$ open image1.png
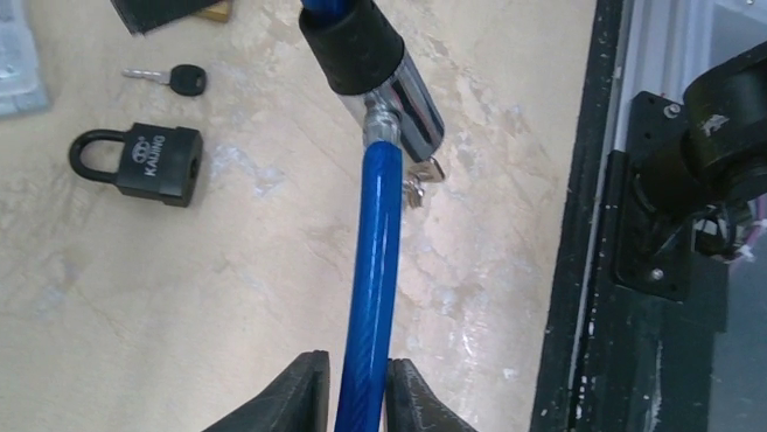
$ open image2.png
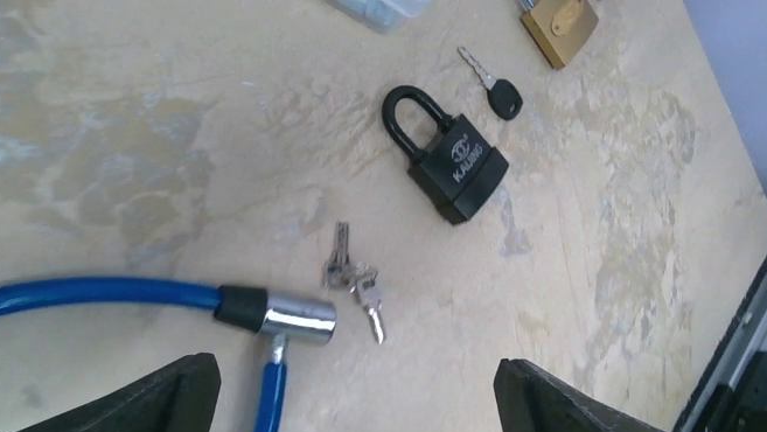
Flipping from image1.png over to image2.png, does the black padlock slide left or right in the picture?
Right.
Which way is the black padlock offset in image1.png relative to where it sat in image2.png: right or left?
Left.
